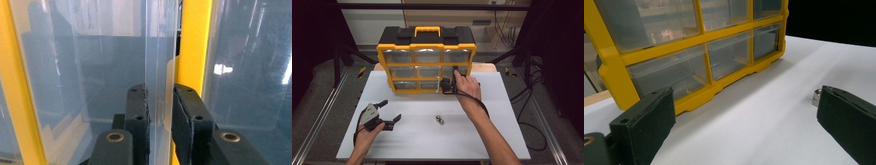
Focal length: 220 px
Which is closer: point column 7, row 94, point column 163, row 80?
point column 163, row 80
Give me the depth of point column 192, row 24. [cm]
9.4
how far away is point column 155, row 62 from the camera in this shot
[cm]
8.1
